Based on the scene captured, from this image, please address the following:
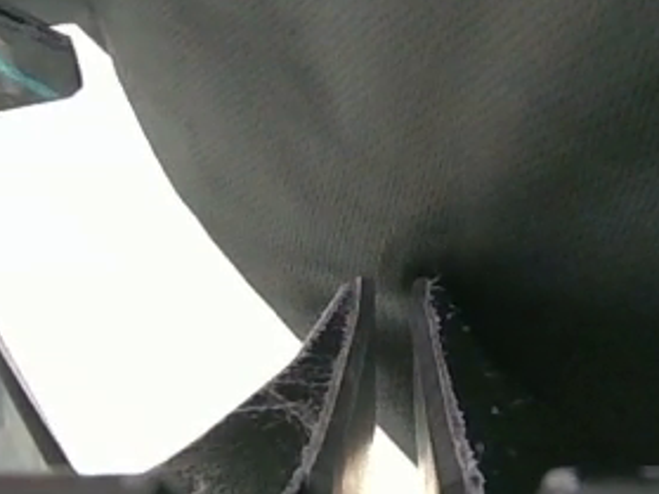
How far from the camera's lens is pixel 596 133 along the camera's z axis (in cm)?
11.1

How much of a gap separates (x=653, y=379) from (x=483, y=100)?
0.044m

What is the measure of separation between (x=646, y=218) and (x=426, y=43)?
0.041 m

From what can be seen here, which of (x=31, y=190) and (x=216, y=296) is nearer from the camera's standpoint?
(x=216, y=296)

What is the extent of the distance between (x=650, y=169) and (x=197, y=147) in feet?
0.372

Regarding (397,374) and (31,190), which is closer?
(397,374)

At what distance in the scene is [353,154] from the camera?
0.495 feet

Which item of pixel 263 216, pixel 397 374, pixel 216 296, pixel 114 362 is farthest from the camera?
pixel 114 362

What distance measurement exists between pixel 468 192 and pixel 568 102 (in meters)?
0.025

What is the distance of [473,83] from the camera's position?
125 millimetres

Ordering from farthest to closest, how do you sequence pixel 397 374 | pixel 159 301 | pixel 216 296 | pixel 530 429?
1. pixel 159 301
2. pixel 216 296
3. pixel 397 374
4. pixel 530 429

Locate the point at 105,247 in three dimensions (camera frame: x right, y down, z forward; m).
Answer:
(-0.072, -0.001, 0.306)

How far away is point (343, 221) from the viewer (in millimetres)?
159

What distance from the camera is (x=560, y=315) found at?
0.425 ft

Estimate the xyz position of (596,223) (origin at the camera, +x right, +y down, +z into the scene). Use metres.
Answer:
(0.035, -0.003, 0.117)

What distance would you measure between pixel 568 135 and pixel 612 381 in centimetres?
3.6

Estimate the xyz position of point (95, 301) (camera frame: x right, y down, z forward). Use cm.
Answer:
(-8.0, 1.8, 32.9)

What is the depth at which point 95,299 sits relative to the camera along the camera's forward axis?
32.8 cm

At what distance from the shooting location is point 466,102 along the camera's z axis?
12.7cm

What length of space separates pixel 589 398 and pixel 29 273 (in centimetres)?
30.1

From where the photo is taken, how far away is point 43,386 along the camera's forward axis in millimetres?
424

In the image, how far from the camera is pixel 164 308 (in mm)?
281

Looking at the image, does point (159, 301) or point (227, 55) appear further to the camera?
point (159, 301)
